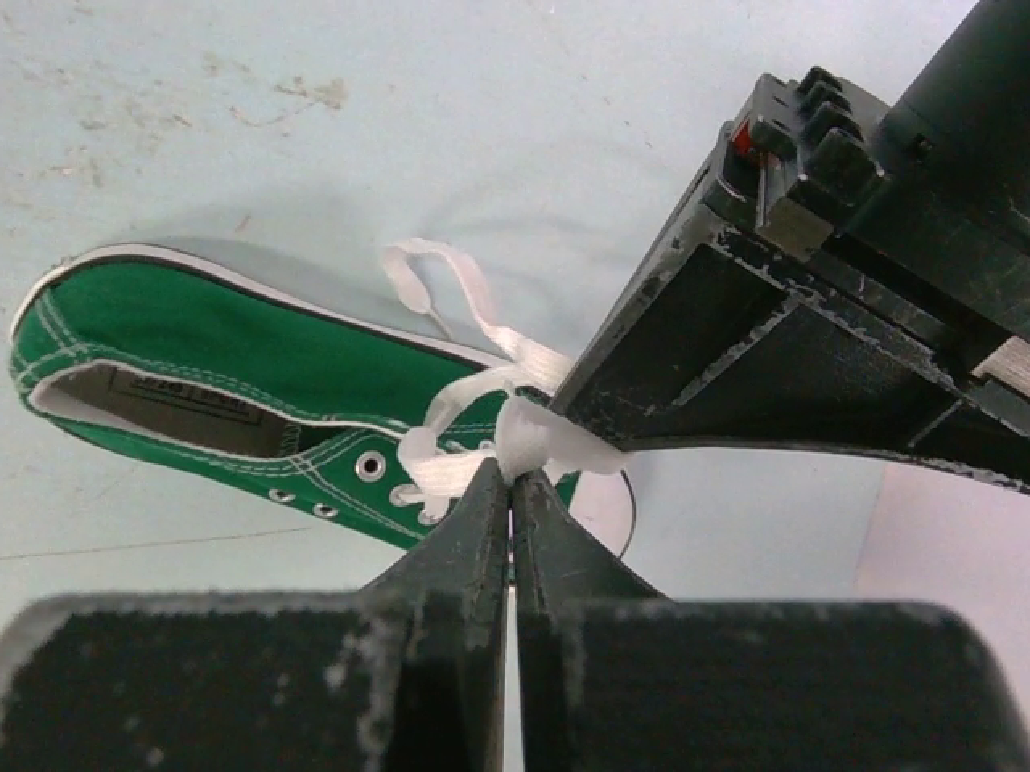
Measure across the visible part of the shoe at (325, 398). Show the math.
Physical span ≈ 12.6 cm
Edges: (16, 385), (540, 407)
Span in the image = √((540 − 16)² + (407 − 385)²) = 524 px
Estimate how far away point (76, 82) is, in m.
0.212
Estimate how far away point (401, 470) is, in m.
0.227
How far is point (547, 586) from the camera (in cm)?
8.1
